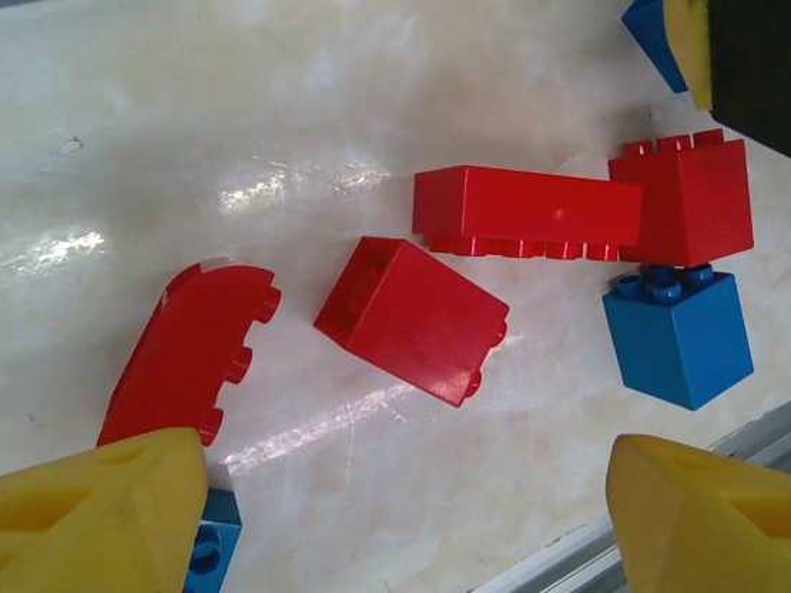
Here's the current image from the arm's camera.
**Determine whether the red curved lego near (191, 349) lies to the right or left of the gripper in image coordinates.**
left

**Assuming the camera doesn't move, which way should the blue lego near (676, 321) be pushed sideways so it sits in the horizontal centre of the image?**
left

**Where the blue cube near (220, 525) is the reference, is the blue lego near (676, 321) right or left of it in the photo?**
right

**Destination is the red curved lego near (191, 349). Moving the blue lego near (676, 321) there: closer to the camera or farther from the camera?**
closer

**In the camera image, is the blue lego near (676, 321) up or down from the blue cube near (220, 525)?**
up

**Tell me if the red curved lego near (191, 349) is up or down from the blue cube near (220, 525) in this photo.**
up

